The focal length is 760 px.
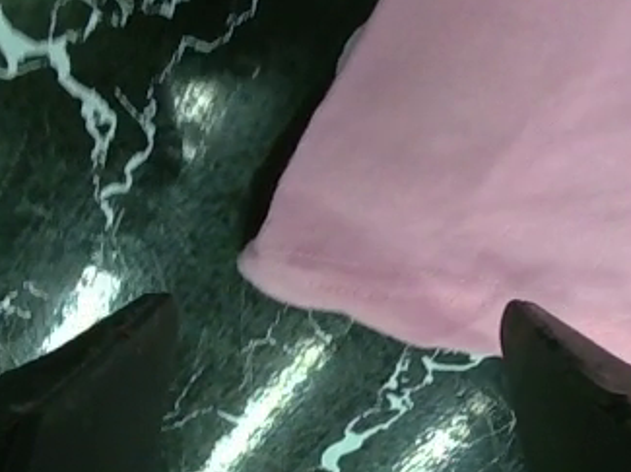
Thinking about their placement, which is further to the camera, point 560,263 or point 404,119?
point 560,263

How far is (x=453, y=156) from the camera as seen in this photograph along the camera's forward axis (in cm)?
16.7

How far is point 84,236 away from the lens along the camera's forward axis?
17.1cm

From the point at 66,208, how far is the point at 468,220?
9.1 cm

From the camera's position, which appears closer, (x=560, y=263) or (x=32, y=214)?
(x=32, y=214)

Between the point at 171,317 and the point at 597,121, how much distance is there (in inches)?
3.97

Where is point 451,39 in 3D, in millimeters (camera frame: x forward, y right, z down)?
(150, 27, -39)

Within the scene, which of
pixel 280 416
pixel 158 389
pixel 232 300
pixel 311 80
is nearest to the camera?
pixel 158 389

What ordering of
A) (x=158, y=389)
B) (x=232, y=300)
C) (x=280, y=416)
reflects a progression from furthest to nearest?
(x=280, y=416) > (x=232, y=300) > (x=158, y=389)

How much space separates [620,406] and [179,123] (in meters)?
0.102

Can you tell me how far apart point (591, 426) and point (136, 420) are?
6.7cm

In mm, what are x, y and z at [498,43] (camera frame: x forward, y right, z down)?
(151, 37, -39)

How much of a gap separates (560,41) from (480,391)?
0.109 meters

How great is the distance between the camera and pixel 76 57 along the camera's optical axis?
14.5 centimetres

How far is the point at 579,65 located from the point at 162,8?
8.6cm

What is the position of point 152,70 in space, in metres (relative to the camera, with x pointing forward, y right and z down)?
(0.149, -0.032, -0.032)

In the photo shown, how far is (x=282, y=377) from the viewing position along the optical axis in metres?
0.207

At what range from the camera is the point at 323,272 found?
18.0cm

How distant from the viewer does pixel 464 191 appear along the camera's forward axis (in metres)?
0.173

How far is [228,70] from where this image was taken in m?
0.150

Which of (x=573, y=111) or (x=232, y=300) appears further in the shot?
(x=232, y=300)

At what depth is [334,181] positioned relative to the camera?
16.7 cm

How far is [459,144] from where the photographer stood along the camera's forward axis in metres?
0.165
